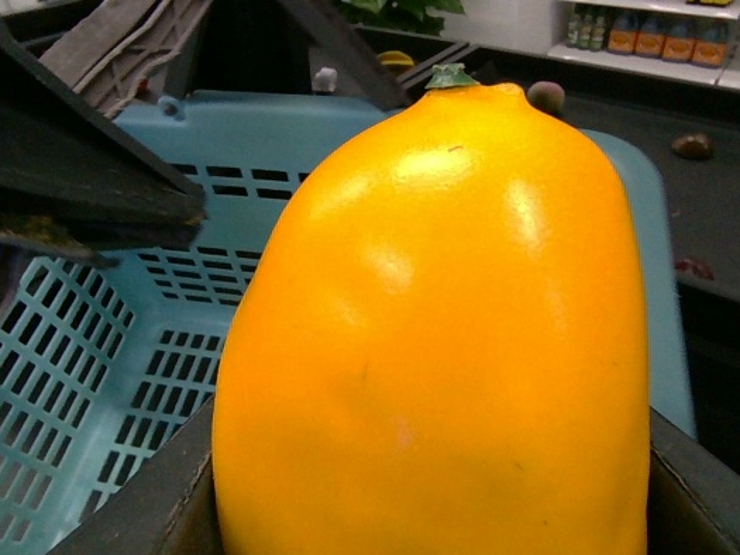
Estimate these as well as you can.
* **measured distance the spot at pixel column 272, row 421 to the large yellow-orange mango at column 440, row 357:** 2.1 centimetres
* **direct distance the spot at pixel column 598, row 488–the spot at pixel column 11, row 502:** 40.9 centimetres
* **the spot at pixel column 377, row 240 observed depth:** 6.5 centimetres
